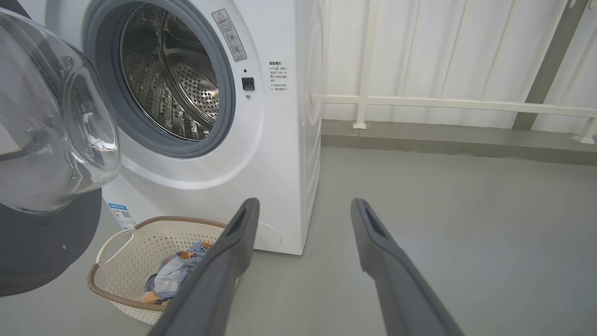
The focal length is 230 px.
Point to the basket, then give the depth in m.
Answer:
(133, 262), 0.540 m

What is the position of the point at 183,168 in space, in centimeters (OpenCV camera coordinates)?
(-26.9, 0.1, 54.5)

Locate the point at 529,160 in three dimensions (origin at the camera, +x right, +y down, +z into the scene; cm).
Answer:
(104.0, -3.4, 102.2)

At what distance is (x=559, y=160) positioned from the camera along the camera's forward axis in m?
0.987

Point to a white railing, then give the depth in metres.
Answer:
[444, 104], 1.096 metres

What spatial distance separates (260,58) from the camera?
0.371 metres

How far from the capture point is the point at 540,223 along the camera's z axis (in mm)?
693

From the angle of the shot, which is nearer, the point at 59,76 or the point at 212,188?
the point at 59,76

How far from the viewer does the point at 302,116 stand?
0.439m

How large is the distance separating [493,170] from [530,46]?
1.806 ft

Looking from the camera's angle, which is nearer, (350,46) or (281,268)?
(281,268)

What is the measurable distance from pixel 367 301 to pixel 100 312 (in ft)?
1.977

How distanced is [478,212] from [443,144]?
1.443 ft

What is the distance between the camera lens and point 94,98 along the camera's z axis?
0.337 meters

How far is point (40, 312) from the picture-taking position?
1.646 feet

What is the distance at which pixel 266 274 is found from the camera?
1.908ft

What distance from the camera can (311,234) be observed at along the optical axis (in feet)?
2.271

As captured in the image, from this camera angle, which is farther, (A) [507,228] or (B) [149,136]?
(A) [507,228]

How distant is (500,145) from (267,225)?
1.114 meters
